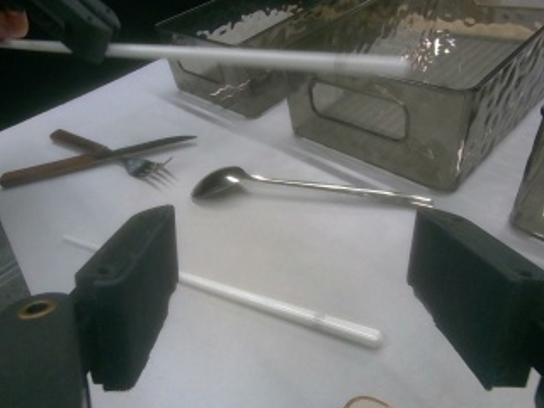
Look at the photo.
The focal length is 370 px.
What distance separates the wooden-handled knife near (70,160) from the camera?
The camera is 36.3 cm from the wooden-handled knife near (70,160).
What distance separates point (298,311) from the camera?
The camera is 20.7 cm from point (298,311).
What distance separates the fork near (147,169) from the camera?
The camera is 34.1 cm from the fork near (147,169).
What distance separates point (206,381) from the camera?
The camera is 18.7 cm from point (206,381).
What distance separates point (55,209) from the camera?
The camera is 32.1 cm from point (55,209).
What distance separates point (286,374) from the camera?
The camera is 18.3 cm from point (286,374).
